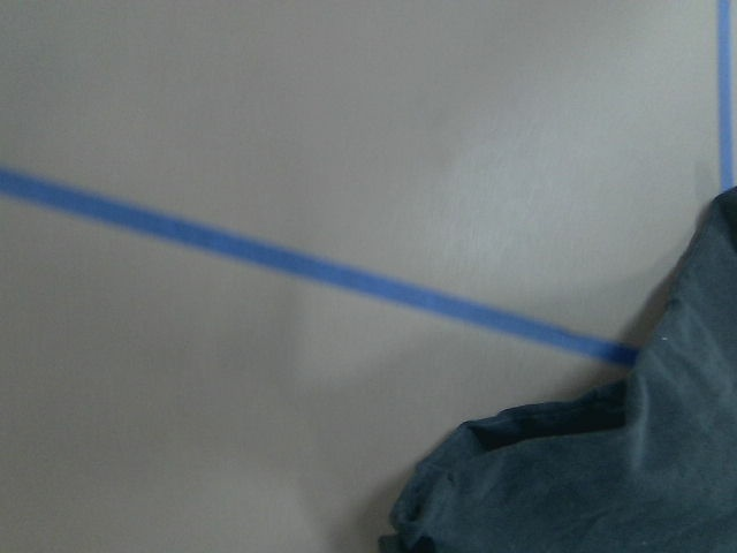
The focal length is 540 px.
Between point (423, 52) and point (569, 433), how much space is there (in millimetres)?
192

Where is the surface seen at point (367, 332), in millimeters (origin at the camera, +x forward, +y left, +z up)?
(224, 0, -22)

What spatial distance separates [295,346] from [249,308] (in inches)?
0.93

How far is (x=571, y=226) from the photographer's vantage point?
0.865 feet

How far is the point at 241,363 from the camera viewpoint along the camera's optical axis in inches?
8.15

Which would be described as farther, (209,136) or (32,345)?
(209,136)

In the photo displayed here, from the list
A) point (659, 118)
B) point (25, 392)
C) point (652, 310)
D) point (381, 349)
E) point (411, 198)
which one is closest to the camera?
point (25, 392)

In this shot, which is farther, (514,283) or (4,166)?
(514,283)

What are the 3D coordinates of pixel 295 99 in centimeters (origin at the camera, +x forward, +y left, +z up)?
(24.0, 3.3, 8.1)

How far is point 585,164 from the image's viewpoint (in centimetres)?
27.5

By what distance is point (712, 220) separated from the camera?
0.280 m

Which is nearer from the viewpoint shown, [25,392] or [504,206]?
[25,392]

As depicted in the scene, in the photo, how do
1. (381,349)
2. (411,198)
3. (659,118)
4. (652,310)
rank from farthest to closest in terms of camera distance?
(659,118) > (652,310) > (411,198) > (381,349)

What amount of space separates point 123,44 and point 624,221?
0.248 m

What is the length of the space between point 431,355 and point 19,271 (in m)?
0.161

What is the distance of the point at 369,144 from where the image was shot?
24.5cm

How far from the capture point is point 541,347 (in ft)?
0.798

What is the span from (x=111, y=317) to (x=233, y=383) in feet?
0.167

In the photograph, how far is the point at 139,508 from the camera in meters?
0.186

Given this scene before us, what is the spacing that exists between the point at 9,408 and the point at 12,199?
7.6 cm

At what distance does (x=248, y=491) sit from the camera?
0.197 meters

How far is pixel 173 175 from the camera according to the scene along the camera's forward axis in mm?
216

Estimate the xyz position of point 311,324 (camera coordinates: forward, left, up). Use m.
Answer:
(0.218, 0.023, -0.018)
